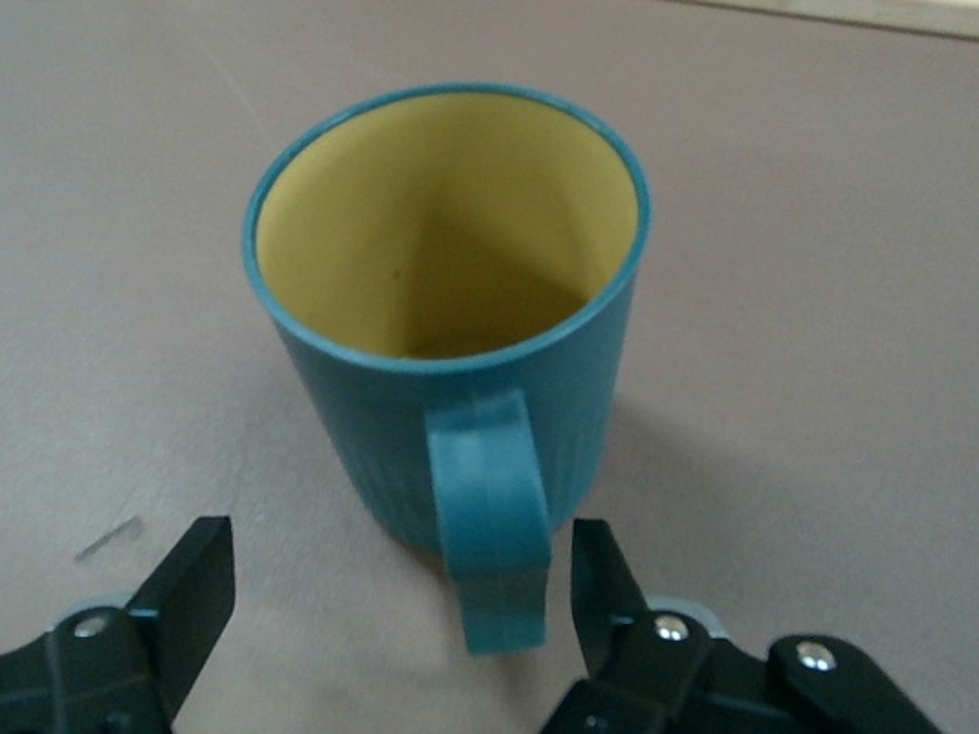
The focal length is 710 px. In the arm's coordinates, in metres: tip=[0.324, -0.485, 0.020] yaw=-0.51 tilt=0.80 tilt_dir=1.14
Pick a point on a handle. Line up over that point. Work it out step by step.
Handle: at (486, 476)
Where the gripper would land: (416, 608)
Error right in the image ≈ 0.022 m
Error up in the image ≈ -0.006 m (measured in the arm's xy plane; from this camera angle, the point appears above the landing spot)
Image right, in the arm's axes = (cos(yaw), sin(yaw)) = (cos(-0.51), sin(-0.51)) = (0.873, -0.488)
Image up, in the arm's axes = (-sin(yaw), cos(yaw)) = (0.488, 0.873)
Move = error right × image right + error up × image up = 0.022 × (0.873, -0.488) + (-0.006) × (0.488, 0.873) = (0.016, -0.016) m
New position = tip + move = (0.324, -0.485) + (0.016, -0.016) = (0.340, -0.501) m
Length of the move = √(0.016² + (-0.016)²) = 0.023 m
Lined up to begin with (within 0.02 m)? 0.023 ≥ 0.02, so no
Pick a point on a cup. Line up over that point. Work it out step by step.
Cup: at (446, 237)
Where the gripper would land: (416, 608)
Error right in the image ≈ 0.013 m
Error up in the image ≈ 0.087 m
Image right, in the arm's axes = (cos(yaw), sin(yaw)) = (cos(-0.51), sin(-0.51)) = (0.873, -0.488)
Image up, in the arm's axes = (-sin(yaw), cos(yaw)) = (0.488, 0.873)
Move = error right × image right + error up × image up = 0.013 × (0.873, -0.488) + 0.087 × (0.488, 0.873) = (0.054, 0.070) m
New position = tip + move = (0.324, -0.485) + (0.054, 0.070) = (0.378, -0.415) m
Length of the move = √(0.054² + 0.070²) = 0.088 m
Lined up to begin with (within 0.02 m)? 0.088 ≥ 0.02, so no
